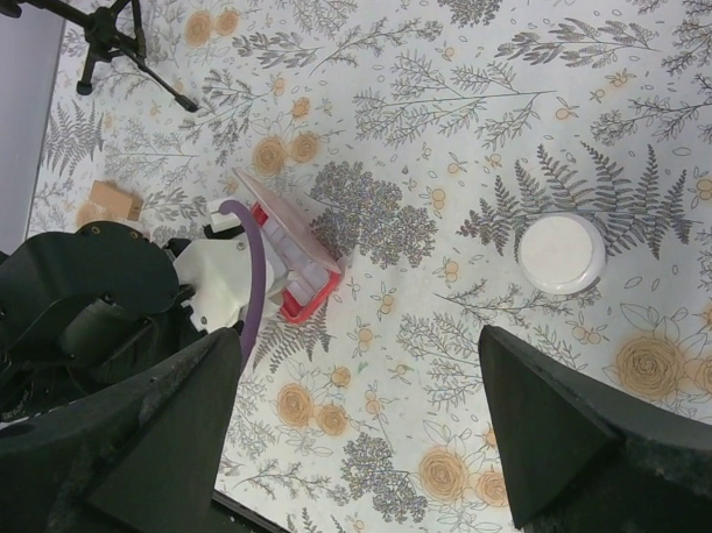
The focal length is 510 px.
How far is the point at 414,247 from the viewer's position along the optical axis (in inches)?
16.42

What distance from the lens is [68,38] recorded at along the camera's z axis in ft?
2.16

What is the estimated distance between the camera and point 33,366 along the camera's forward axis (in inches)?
9.40

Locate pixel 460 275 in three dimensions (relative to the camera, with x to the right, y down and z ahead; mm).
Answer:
(83, 7, 397)

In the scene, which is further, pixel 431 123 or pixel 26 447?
pixel 431 123

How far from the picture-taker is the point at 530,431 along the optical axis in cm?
10.5

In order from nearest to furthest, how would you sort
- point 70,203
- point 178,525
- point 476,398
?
point 178,525 < point 476,398 < point 70,203

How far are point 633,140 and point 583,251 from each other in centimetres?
12.5

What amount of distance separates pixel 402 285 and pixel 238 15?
1.097 ft

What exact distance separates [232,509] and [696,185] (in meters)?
0.48

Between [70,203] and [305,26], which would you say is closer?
[305,26]

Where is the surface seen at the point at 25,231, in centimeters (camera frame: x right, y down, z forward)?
(-46.5, -5.0, 70.8)

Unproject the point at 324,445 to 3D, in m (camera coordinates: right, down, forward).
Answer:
(-0.028, 0.159, 0.445)

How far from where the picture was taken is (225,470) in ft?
1.62

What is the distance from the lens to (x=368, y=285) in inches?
17.10

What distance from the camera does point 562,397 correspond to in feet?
0.29

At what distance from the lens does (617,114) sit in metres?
0.35

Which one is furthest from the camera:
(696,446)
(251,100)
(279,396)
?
(251,100)

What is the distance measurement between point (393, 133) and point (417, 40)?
0.263 feet

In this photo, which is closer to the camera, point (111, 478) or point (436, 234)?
point (111, 478)

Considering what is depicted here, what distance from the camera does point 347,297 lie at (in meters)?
0.44

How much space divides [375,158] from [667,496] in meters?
0.40

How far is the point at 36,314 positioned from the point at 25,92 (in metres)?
0.65
